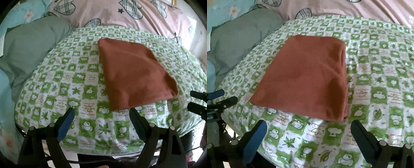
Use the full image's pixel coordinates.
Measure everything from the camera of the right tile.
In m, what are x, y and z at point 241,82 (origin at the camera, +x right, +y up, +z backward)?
(-0.280, 0.010, -0.356)

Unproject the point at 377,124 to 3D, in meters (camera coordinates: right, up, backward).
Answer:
(0.121, -0.069, -0.149)

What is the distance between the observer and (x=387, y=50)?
11.15 inches

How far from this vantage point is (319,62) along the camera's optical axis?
25.9 cm

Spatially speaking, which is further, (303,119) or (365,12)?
(365,12)

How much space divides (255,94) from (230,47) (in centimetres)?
41.0

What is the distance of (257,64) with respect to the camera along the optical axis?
411mm

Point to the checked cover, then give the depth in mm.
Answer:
[394,84], 191 mm

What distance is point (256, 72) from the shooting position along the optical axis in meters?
0.369

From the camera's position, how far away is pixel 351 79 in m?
0.254

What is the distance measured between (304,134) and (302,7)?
0.668 meters

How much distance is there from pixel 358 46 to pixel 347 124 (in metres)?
0.297

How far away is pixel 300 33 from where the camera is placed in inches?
18.71

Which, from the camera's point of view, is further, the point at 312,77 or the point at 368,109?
the point at 312,77

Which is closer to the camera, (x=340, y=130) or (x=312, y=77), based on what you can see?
(x=340, y=130)

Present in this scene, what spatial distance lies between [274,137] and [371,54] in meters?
0.369

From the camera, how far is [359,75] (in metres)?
0.252

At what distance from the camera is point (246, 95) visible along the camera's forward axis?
296 millimetres
